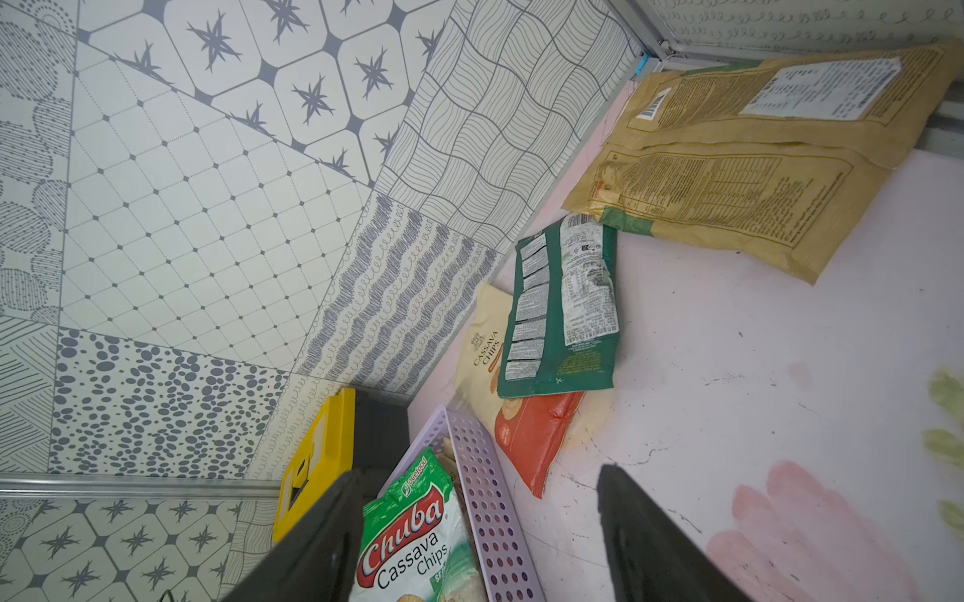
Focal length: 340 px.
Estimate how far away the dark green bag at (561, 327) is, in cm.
44.3
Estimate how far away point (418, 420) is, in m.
0.753
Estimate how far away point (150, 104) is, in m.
0.422
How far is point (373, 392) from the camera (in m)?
0.823
